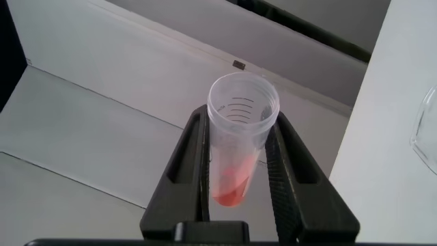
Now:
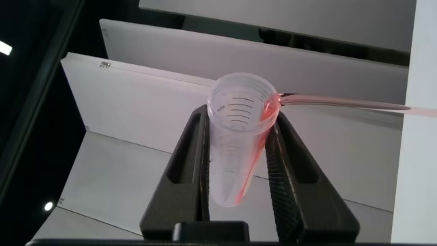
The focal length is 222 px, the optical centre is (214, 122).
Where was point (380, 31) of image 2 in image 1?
[349, 24]
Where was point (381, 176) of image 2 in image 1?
[320, 154]
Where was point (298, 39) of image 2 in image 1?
[274, 13]
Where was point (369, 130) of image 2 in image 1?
[321, 112]
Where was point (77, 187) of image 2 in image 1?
[12, 128]
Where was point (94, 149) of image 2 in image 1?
[37, 89]
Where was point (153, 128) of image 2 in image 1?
[112, 75]
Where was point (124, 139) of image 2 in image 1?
[75, 83]
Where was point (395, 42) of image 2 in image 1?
[358, 38]
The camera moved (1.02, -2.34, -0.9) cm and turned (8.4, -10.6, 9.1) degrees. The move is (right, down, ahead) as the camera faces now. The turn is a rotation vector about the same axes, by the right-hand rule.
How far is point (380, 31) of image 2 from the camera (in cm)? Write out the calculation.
In image 1: (349, 24)
Lens distortion: small
Without the rotation = (349, 24) rotated by (-8.4, 10.6, -9.1) degrees = (385, 26)
Parallax in x = 385 - 380 = 5 px, too small to triangulate
Depth: about 123.1 cm
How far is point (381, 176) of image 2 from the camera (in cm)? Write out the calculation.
In image 1: (320, 154)
Lens distortion: small
Without the rotation = (320, 154) rotated by (-8.4, 10.6, -9.1) degrees = (387, 171)
Parallax in x = 387 - 381 = 6 px, too small to triangulate
Depth: about 82.2 cm
